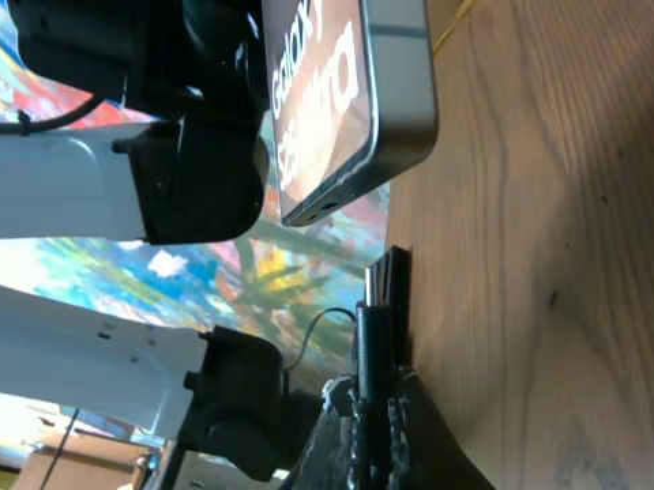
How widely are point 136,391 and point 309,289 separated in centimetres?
97.5

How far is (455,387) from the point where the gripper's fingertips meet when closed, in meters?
0.253

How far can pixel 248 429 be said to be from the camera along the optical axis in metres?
0.320

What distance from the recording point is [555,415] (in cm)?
23.0

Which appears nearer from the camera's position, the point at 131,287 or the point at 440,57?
the point at 440,57

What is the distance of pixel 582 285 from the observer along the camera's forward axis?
0.245 meters

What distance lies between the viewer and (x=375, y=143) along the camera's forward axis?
2.15 inches

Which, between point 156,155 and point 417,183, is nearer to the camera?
point 156,155

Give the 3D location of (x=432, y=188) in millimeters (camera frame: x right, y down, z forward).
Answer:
(121, -65, 497)

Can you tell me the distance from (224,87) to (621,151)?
0.231 meters

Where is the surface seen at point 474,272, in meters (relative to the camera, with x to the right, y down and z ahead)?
(0.121, 0.023, 0.354)

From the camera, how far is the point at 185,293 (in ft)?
4.607

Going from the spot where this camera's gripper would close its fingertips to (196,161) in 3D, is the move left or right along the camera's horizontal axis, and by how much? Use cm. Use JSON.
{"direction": "left", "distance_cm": 7.1}

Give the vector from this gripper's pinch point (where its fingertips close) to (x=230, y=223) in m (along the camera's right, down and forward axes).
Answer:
(-0.057, -0.045, 0.138)

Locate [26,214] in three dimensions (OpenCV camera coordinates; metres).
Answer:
(-0.148, -0.015, 0.230)

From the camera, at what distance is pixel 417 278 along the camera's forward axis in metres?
0.446

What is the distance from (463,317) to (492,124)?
19.9 centimetres

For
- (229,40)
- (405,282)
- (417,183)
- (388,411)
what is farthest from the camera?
(417,183)

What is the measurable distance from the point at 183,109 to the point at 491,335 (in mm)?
242

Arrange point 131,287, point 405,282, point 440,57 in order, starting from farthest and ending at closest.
point 131,287, point 440,57, point 405,282

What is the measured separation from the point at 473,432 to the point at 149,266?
1.209m

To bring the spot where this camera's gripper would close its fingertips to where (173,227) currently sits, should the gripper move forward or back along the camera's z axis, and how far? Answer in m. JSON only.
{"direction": "forward", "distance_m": 0.136}

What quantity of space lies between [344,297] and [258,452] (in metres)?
0.955

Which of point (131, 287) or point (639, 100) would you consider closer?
point (639, 100)

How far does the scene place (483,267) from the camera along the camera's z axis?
1.133 ft

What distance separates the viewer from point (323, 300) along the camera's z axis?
1304mm

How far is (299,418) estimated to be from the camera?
34.4 centimetres
